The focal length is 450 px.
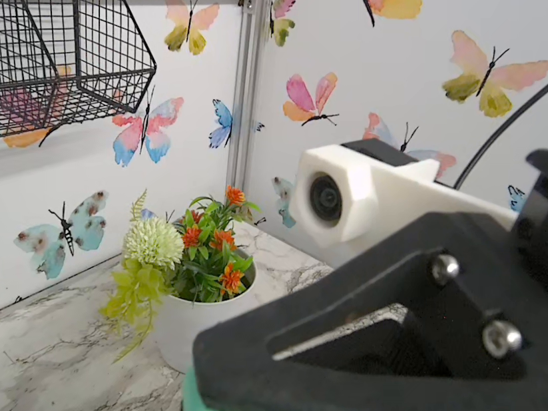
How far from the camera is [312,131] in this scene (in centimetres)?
80.8

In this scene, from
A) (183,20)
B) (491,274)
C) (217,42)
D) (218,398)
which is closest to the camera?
(218,398)

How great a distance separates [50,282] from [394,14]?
0.627m

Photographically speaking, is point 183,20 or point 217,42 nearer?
point 183,20

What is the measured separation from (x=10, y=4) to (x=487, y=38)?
0.583 m

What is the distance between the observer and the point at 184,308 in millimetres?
459

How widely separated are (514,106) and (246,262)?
406 mm

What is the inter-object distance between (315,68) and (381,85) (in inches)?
4.62

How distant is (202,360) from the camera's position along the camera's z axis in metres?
0.084

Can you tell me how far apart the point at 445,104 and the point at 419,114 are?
1.54 inches

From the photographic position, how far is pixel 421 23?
65.9cm

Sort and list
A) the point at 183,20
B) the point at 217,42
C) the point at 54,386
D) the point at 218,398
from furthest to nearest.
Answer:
the point at 217,42 > the point at 183,20 > the point at 54,386 > the point at 218,398

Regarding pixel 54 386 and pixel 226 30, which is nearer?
pixel 54 386

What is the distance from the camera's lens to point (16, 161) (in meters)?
0.533

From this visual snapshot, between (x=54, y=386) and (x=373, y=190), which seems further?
(x=54, y=386)

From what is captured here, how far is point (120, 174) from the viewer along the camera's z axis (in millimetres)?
681

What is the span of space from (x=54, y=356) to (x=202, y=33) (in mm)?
500

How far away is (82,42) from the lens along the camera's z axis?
1.678 feet

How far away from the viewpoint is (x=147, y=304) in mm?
421

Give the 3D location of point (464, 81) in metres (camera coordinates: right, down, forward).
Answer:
(0.257, -0.161, 0.653)

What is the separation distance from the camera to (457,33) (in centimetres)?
63.8

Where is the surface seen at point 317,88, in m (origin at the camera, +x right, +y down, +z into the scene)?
(0.070, -0.188, 0.777)

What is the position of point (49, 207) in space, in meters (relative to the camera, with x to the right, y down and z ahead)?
(-0.316, 0.003, 0.594)
